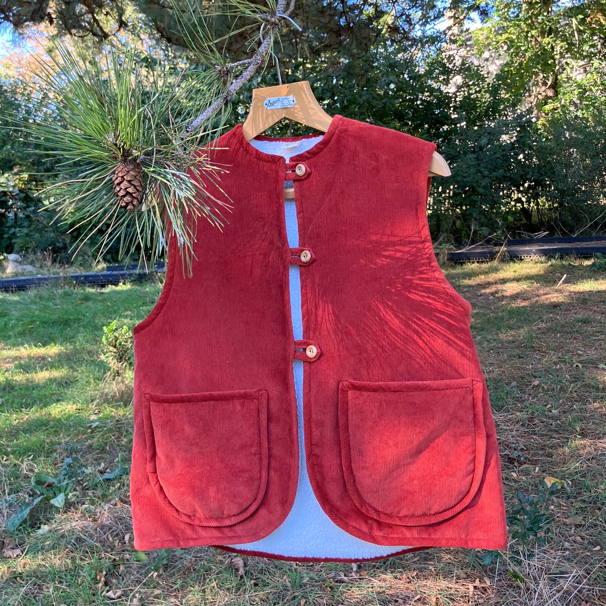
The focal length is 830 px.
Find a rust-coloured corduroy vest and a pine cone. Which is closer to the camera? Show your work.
Rust-coloured corduroy vest: pixel (343, 351), depth: about 112.1 cm
Pine cone: pixel (128, 184), depth: about 96.1 cm
Comparison: 96.1 < 112.1
Answer: pine cone
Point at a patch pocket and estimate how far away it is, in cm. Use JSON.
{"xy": [411, 448], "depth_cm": 108.7}
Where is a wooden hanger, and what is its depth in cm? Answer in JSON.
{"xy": [303, 116], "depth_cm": 119.5}
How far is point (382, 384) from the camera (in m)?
1.100
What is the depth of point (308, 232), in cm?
114.7
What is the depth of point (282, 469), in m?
1.109
